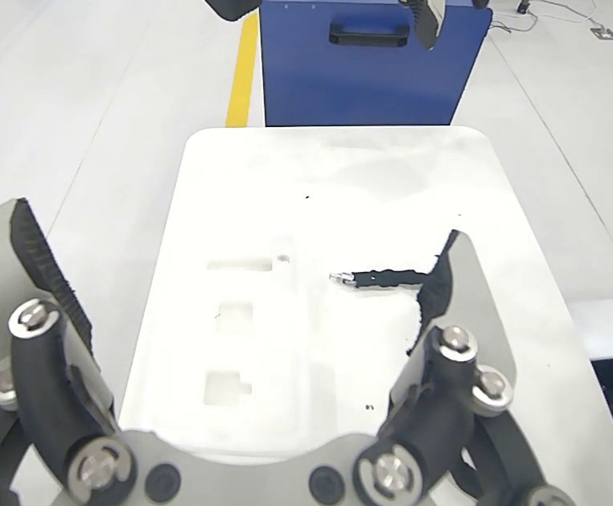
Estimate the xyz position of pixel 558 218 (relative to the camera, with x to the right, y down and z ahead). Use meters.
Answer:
(0.914, -0.128, 1.504)

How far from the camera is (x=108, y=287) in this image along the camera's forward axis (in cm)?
124.6

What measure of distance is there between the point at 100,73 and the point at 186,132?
2.534 ft

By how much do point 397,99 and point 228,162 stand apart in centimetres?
37.8

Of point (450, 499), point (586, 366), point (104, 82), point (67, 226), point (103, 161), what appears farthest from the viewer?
point (104, 82)

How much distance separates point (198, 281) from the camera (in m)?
0.55

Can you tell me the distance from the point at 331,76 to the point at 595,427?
2.251 ft

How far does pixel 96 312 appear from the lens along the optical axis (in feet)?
3.92

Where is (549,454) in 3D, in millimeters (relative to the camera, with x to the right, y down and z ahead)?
(275, 228, 484)

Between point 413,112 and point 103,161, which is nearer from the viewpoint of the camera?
point 413,112

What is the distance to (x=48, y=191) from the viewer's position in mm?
1450

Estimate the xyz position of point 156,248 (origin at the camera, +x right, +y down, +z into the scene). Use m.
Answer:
(-0.539, -0.011, 1.335)

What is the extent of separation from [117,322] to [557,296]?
1.14 metres

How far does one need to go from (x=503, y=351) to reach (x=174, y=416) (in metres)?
0.45

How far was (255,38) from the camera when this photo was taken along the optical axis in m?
2.10

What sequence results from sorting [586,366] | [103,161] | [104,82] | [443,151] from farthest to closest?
[104,82]
[103,161]
[443,151]
[586,366]

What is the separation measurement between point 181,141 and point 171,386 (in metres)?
1.39

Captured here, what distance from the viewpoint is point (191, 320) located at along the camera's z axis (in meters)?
0.52

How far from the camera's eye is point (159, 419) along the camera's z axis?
45.0 centimetres

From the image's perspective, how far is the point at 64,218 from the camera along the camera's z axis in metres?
1.38

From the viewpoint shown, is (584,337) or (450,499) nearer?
(450,499)

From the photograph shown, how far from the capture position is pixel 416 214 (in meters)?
0.68

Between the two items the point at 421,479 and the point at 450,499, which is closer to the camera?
the point at 421,479
